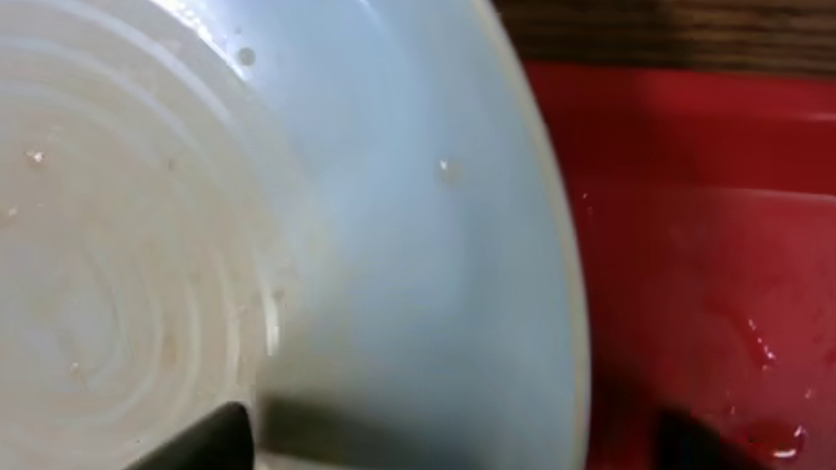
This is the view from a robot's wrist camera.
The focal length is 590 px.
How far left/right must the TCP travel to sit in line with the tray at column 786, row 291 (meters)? Right by 0.053m
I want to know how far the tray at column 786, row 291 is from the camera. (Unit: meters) 0.093m
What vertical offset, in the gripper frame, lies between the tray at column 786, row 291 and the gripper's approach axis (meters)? Up by 0.022m
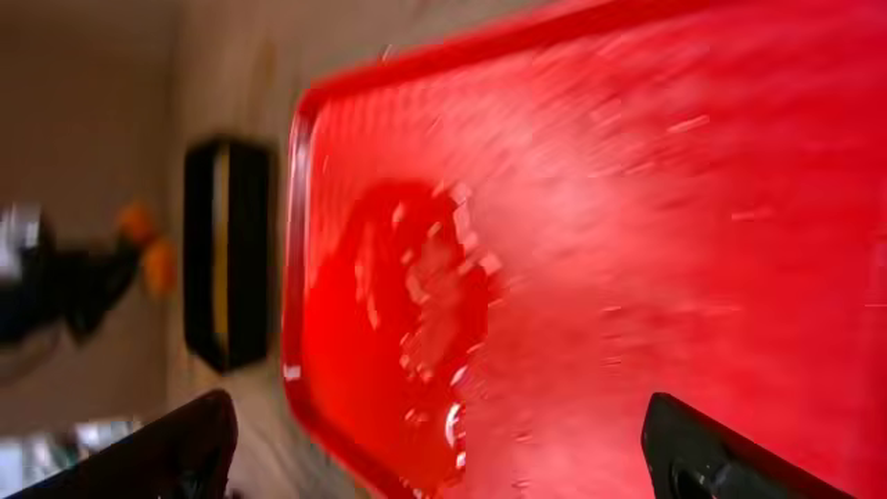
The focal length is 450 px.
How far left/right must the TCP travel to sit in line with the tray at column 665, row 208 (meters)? Right by 0.092m
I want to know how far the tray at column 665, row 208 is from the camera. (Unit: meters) 0.183m
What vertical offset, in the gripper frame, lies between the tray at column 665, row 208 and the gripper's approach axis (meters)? Up by 0.010m
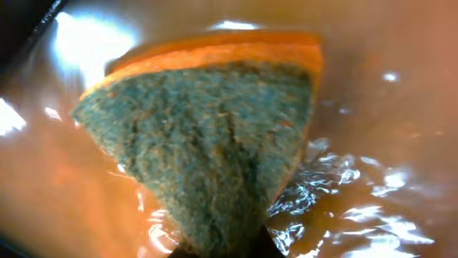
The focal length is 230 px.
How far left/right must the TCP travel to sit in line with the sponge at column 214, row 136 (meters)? Left by 0.004m
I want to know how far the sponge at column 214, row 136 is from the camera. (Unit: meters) 0.076m
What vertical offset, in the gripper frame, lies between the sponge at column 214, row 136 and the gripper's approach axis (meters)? Up by 0.037m
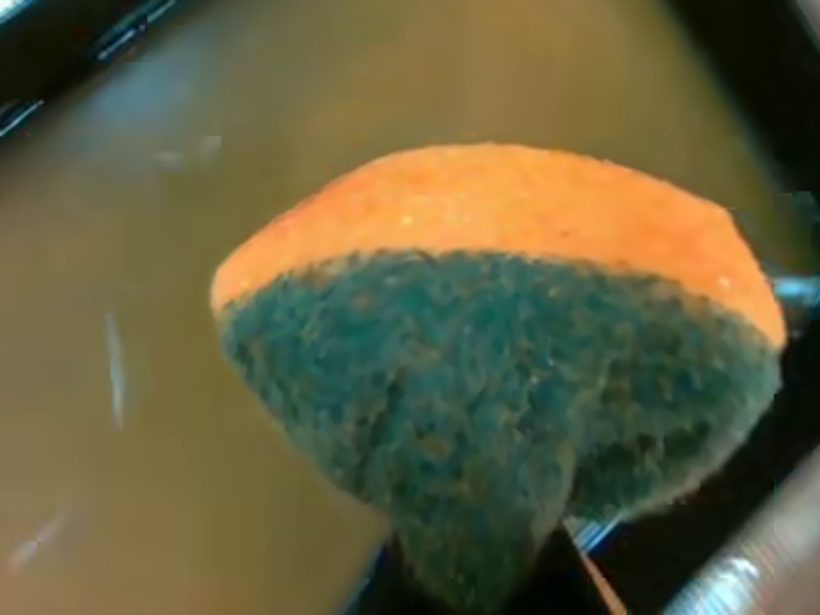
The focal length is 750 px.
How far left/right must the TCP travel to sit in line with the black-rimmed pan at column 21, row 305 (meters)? Left by 0.099m
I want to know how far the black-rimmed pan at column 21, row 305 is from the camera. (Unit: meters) 0.162m
